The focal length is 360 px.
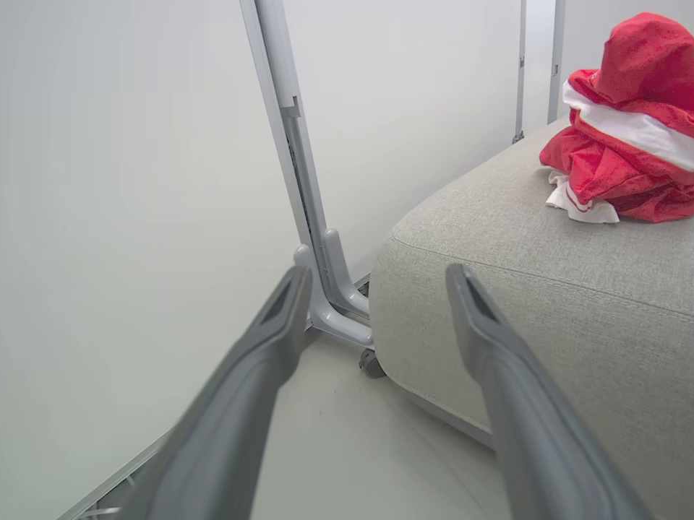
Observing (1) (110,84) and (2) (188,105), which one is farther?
(2) (188,105)

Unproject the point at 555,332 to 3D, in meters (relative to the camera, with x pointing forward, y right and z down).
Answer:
(0.304, 0.191, 0.067)

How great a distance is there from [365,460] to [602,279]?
1.442 ft

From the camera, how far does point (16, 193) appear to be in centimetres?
39.5

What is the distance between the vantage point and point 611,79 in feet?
0.944

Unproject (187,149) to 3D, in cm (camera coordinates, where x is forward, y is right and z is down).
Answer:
(51.0, -21.9, -15.5)

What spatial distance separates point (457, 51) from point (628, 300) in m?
0.922

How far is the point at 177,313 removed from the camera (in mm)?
553

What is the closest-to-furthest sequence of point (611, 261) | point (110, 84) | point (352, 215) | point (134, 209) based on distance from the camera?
point (611, 261), point (110, 84), point (134, 209), point (352, 215)

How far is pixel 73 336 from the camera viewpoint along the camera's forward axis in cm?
46.3

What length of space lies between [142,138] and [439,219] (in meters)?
0.391

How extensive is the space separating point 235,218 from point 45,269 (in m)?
0.241

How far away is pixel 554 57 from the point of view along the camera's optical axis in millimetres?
1174

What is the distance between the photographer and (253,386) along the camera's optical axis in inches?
2.88

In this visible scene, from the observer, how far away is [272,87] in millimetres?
581

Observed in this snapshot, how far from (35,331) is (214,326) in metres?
0.222

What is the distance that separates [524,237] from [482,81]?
3.153 ft

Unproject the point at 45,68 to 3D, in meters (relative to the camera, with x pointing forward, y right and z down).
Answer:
(0.385, -0.317, -0.202)

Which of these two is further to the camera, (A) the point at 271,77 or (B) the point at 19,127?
(A) the point at 271,77

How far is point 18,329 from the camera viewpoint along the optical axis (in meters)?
0.422

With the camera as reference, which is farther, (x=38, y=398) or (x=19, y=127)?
(x=38, y=398)

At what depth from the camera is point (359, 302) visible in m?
0.786

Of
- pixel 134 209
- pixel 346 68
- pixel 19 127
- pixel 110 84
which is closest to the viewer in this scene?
pixel 19 127
